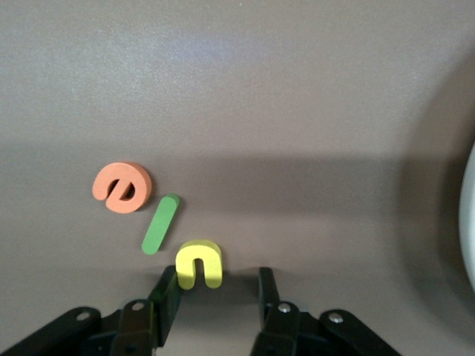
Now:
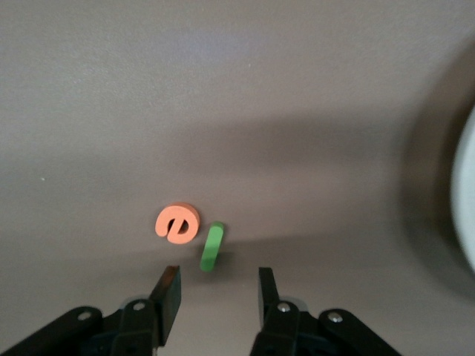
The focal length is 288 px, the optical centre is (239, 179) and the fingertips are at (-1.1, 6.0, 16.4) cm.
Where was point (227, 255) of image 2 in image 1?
[178, 238]
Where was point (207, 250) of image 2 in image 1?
[153, 226]
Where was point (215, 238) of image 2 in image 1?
[166, 213]
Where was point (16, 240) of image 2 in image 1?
out of view
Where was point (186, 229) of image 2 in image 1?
[131, 195]
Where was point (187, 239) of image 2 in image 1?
[130, 209]
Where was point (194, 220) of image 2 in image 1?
[143, 186]
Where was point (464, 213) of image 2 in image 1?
out of view
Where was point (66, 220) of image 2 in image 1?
out of view
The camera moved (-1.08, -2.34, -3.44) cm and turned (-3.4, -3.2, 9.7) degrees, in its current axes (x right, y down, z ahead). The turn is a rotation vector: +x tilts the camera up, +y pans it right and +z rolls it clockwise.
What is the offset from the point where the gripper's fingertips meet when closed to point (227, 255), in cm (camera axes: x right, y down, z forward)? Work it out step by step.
Match in image 1: (178, 238)
Lens distortion: small
With the camera's turn undone = (178, 238) rotated by (3.4, 3.2, -9.7) degrees = (204, 228)
Parallax in y = 228 - 255 = -27 px
Pixels from centre = 228 - 179 = 49 px
Depth = (focal length * move down - pixels from centre * move ahead) / parallax = (288 * (-2.34) - 49 * (-3.44)) / (-27) = (-673.92 - (-168.56)) / (-27) = -505.36 / (-27) = 18.7 cm
Right of the camera = (x - centre x) * depth / focal length = (227 - 239) * 18.7 / 288 = -0.8 cm
Down from the camera = (y - centre y) * depth / focal length = (255 - 179) * 18.7 / 288 = 4.9 cm
Offset = (right, down, depth) - fingertips = (-0.8, 4.9, 18.7) - (-1.1, 6.0, 16.4) = (0.3, -1.1, 2.3) cm
Is that point where the fingertips would close? no
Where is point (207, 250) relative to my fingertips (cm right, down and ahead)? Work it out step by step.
Match in image 1: (153, 226)
Lens distortion: small
With the camera's turn undone = (153, 226) rotated by (3.4, 3.2, -9.7) degrees = (178, 220)
Parallax in y = 220 - 250 = -30 px
Pixels from centre = 220 - 179 = 41 px
Depth = (focal length * move down - pixels from centre * move ahead) / parallax = (288 * (-2.34) - 41 * (-3.44)) / (-30) = (-673.92 - (-141.04)) / (-30) = -532.88 / (-30) = 17.8 cm
Right of the camera = (x - centre x) * depth / focal length = (207 - 239) * 17.8 / 288 = -2.0 cm
Down from the camera = (y - centre y) * depth / focal length = (250 - 179) * 17.8 / 288 = 4.4 cm
Offset = (right, down, depth) - fingertips = (-2.0, 4.4, 17.8) - (-1.1, 6.0, 16.4) = (-0.9, -1.6, 1.4) cm
Is that point where the fingertips would close? no
